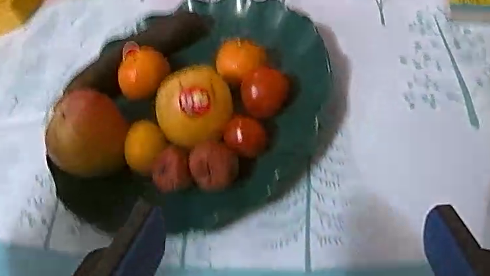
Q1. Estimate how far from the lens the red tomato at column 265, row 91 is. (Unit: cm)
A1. 28.0 centimeters

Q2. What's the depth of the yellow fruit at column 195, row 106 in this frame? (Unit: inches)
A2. 9.9 inches

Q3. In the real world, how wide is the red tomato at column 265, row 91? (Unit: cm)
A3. 3.6 centimeters

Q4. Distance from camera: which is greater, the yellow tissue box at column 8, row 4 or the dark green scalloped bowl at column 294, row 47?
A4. the yellow tissue box

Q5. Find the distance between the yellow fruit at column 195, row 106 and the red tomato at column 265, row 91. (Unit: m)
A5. 0.052 meters

